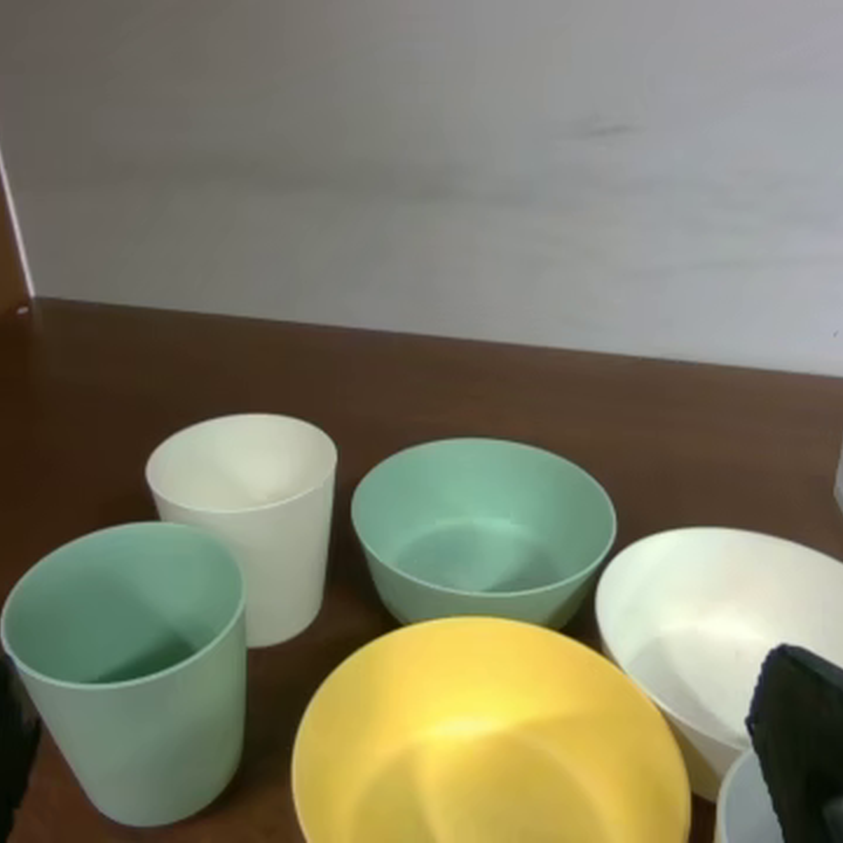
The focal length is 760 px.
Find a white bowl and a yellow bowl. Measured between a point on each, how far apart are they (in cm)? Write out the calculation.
White bowl: at (713, 593), depth ≈ 34.1 cm
Yellow bowl: at (478, 738), depth ≈ 28.7 cm
Offset across the image ≈ 11.9 cm
Depth offset = 34.1 - 28.7 = 5.4 cm
Straight-line distance = √(offset across the image² + depth offset²) = √(11.9² + 5.4²) = 13.1 cm
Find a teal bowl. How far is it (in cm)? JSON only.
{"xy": [483, 518], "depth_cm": 40.9}
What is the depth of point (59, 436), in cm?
50.3
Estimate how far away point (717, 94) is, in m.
0.51
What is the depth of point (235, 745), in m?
0.27
